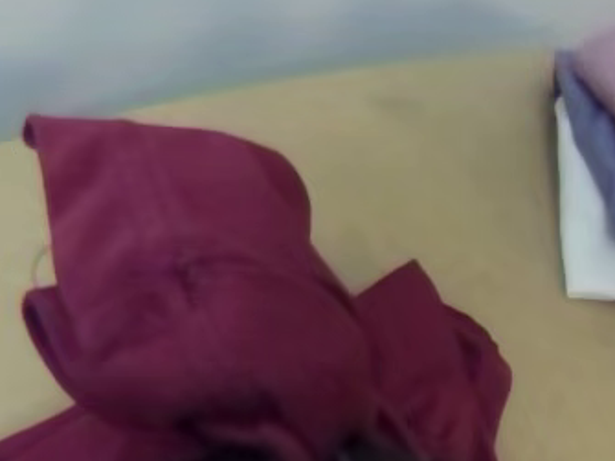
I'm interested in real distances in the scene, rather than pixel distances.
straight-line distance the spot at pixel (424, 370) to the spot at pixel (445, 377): 11 mm
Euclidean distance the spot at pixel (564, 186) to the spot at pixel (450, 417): 198 mm
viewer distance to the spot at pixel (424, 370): 279 mm
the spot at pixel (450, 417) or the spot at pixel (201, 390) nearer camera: the spot at pixel (201, 390)
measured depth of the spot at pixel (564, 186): 394 mm
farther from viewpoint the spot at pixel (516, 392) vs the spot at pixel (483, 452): the spot at pixel (516, 392)
